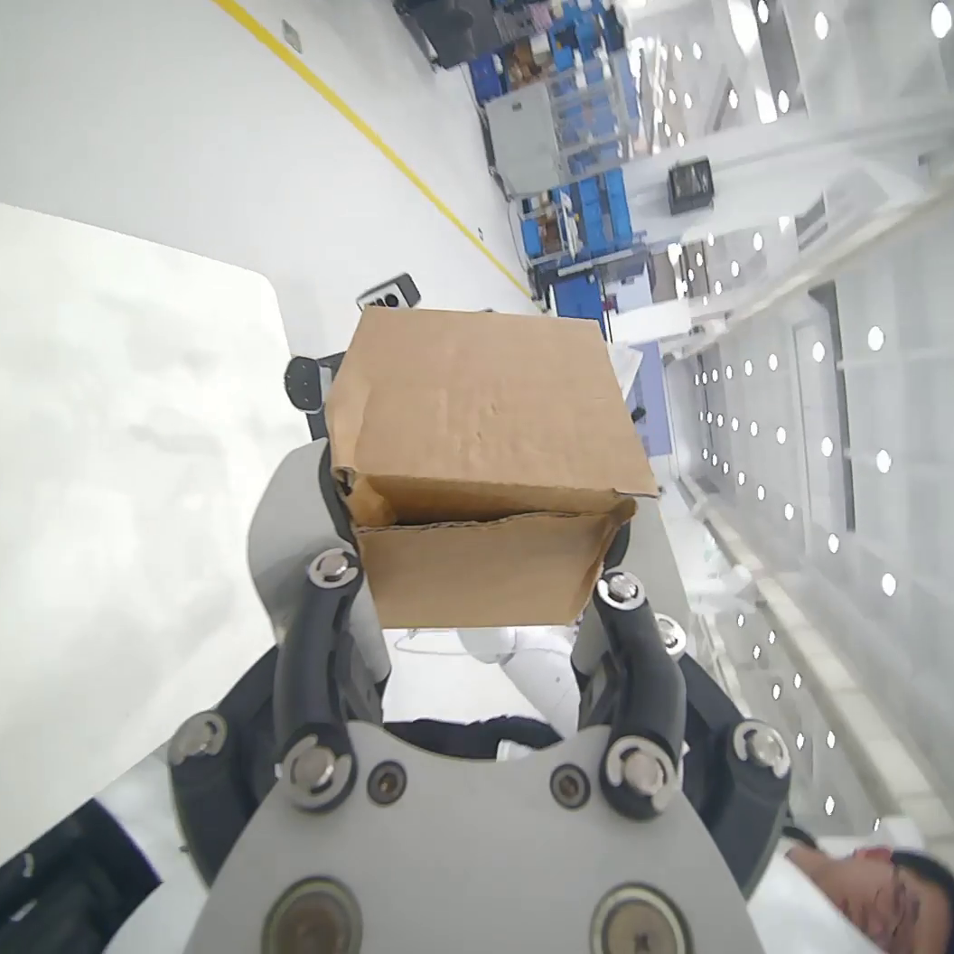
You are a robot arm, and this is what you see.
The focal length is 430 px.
| the carton at pixel column 483, row 434 camera range | 4.1 in |
| the carton at pixel column 483, row 434 width across | 2.9 in |
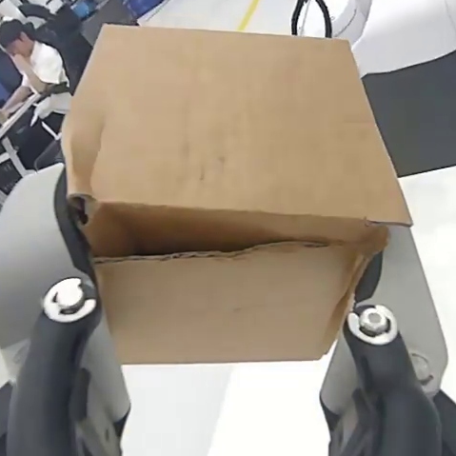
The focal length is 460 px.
| the carton at pixel column 228, row 159 camera range | 4.1 in |
